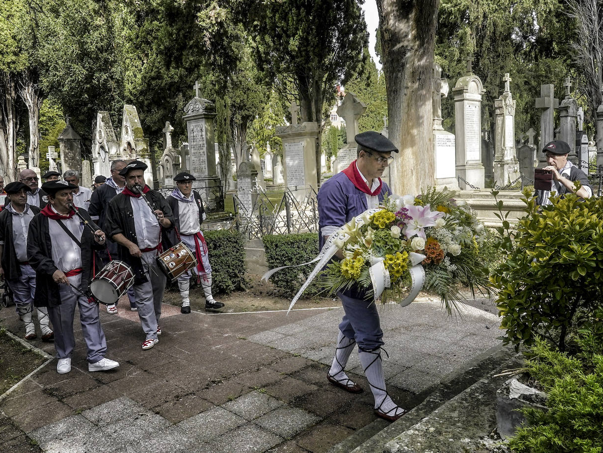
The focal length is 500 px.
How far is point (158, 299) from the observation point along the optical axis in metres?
6.32

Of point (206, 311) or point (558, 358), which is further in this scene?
point (206, 311)

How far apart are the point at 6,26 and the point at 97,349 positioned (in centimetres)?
2917

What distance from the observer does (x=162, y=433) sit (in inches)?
148

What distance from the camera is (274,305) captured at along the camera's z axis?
7516mm

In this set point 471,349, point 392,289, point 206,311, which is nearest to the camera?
point 392,289

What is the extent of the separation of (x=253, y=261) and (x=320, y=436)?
20.5 ft

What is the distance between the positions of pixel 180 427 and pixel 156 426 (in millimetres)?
209

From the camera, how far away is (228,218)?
42.5 ft

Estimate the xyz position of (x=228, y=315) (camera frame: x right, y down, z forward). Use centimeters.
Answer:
(-105, 127, 712)

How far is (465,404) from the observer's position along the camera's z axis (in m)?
2.64

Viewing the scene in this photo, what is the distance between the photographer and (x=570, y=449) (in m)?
1.81

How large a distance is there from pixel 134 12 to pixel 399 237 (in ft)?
86.4

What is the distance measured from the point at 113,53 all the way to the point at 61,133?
21.4 ft

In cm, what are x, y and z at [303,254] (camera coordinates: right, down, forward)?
(3, 43, 770)

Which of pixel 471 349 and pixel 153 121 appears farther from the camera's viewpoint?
pixel 153 121

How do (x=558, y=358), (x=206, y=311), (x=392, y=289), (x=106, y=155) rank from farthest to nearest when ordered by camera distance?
1. (x=106, y=155)
2. (x=206, y=311)
3. (x=392, y=289)
4. (x=558, y=358)

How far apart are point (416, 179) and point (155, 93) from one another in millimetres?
20991

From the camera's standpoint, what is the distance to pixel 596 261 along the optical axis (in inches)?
89.2

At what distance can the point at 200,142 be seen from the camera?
1314 centimetres

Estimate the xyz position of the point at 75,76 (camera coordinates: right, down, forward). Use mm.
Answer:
(-12211, -8084, 26945)

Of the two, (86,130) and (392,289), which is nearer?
(392,289)

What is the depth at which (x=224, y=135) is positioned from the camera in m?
27.7
